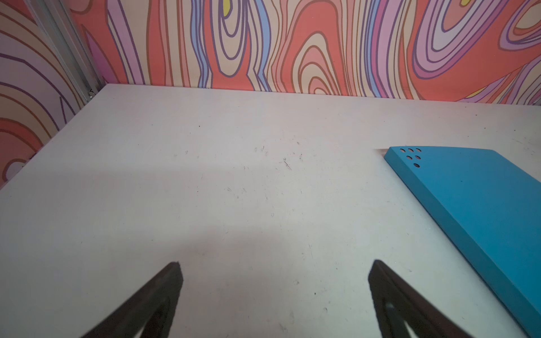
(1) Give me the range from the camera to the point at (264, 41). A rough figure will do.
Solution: 38 centimetres
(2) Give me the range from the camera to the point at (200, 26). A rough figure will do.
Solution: 35 centimetres
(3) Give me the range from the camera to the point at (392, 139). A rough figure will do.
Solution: 34 centimetres
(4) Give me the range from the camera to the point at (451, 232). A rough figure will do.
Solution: 21 centimetres
